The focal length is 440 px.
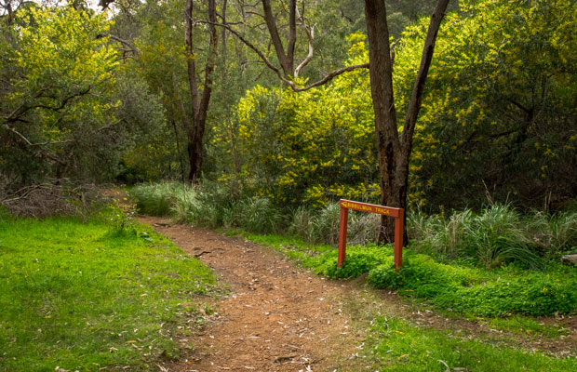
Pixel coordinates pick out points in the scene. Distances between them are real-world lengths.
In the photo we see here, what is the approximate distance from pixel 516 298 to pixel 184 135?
16.3 metres

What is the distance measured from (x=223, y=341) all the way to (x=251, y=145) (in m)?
7.01

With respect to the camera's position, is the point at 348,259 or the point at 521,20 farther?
the point at 521,20

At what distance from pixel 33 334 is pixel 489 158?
8.27m

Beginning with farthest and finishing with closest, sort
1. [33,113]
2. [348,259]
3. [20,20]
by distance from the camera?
[20,20]
[33,113]
[348,259]

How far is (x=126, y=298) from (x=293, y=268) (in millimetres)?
3041

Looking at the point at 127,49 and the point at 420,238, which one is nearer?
the point at 420,238

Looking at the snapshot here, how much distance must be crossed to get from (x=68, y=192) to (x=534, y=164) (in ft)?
33.4

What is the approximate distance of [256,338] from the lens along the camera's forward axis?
16.5ft

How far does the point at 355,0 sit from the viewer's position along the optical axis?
26.7 metres

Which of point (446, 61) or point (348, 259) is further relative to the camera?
point (446, 61)

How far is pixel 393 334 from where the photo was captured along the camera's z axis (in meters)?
4.58

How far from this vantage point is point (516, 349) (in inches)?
164

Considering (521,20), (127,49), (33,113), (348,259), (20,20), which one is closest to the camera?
(348,259)

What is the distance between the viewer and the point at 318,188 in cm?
1030

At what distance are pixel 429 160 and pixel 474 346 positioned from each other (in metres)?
5.49

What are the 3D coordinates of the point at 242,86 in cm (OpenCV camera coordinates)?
(-156, -335, 1499)

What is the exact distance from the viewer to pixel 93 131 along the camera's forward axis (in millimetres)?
11758

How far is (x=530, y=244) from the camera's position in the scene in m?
6.47

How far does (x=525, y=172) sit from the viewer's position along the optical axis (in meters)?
8.80

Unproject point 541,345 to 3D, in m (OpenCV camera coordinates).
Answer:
(2.41, 1.52, 4.23)

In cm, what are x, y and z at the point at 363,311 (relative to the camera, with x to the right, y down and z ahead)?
(90, 151, 535)

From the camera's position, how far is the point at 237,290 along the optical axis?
6.81m
